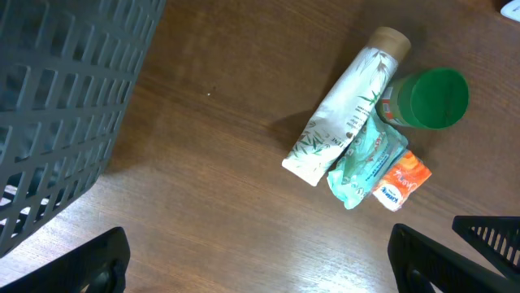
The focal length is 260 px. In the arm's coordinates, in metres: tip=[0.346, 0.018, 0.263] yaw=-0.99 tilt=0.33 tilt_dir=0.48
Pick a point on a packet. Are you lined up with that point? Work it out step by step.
Packet: at (409, 173)
Spot straight below the gripper: (252, 146)
Error right in the image ≈ 0.209 m
Error up in the image ≈ -0.031 m
Image right, in the arm's axes = (cos(yaw), sin(yaw)) = (cos(-0.99), sin(-0.99)) = (0.549, -0.836)
Image up, in the arm's axes = (-sin(yaw), cos(yaw)) = (0.836, 0.549)
Move = error right × image right + error up × image up = 0.209 × (0.549, -0.836) + (-0.031) × (0.836, 0.549) = (0.089, -0.192) m
Goal = tip + move = (0.346, 0.018) + (0.089, -0.192) = (0.435, -0.174) m
Length of the move = √(0.089² + (-0.192)²) = 0.212 m
Lined up (within 0.02 m)? 0.212 ≥ 0.02, so no
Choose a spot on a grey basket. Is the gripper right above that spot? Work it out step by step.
Grey basket: at (75, 41)
Spot straight below the gripper: (252, 146)
Error right in the image ≈ -0.122 m
Error up in the image ≈ 0.092 m
Image right, in the arm's axes = (cos(yaw), sin(yaw)) = (cos(-0.99), sin(-0.99)) = (0.549, -0.836)
Image up, in the arm's axes = (-sin(yaw), cos(yaw)) = (0.836, 0.549)
Move = error right × image right + error up × image up = -0.122 × (0.549, -0.836) + 0.092 × (0.836, 0.549) = (0.010, 0.152) m
Goal = tip + move = (0.346, 0.018) + (0.010, 0.152) = (0.356, 0.170) m
Length of the move = √(0.010² + 0.152²) = 0.152 m
Lined up (within 0.02 m)? 0.152 ≥ 0.02, so no
